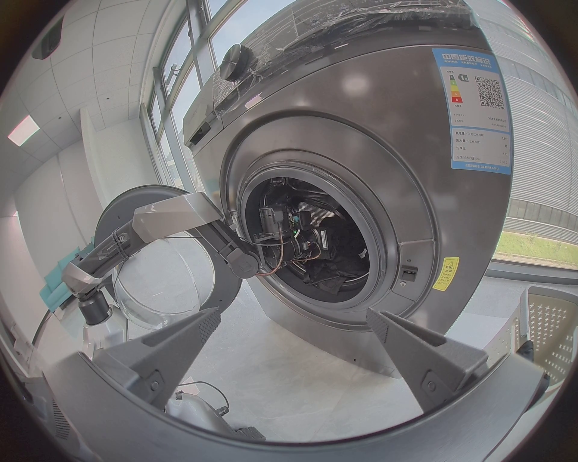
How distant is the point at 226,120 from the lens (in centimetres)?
22.4

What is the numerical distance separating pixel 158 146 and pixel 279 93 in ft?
12.583

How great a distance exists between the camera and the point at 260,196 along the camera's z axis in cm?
35.2

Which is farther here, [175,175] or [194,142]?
[175,175]

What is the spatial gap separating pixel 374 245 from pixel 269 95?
23.9 cm

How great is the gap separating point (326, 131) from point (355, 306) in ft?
0.968

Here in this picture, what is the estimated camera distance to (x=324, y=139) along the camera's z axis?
162 mm

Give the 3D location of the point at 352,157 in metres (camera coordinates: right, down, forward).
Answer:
(0.069, -0.081, 0.155)

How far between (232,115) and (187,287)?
416mm

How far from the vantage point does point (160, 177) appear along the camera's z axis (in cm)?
258.3

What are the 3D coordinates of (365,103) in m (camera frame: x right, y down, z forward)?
(0.071, -0.119, 0.113)

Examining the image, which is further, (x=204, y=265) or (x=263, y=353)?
(x=263, y=353)

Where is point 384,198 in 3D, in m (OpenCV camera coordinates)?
(0.106, -0.035, 0.156)

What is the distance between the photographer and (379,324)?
7.6cm

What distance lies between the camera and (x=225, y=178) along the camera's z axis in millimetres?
325

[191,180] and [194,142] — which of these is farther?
[191,180]

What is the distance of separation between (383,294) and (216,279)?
0.404m

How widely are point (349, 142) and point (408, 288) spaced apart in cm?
21.0

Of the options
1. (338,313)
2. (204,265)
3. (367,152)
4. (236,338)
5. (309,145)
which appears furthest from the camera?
(236,338)

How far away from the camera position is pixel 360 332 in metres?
0.297

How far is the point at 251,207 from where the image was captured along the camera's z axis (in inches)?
13.76

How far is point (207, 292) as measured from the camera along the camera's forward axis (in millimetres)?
399

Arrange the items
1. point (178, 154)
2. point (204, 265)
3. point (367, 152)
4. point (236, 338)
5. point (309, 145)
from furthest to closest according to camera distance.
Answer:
point (178, 154), point (236, 338), point (204, 265), point (309, 145), point (367, 152)
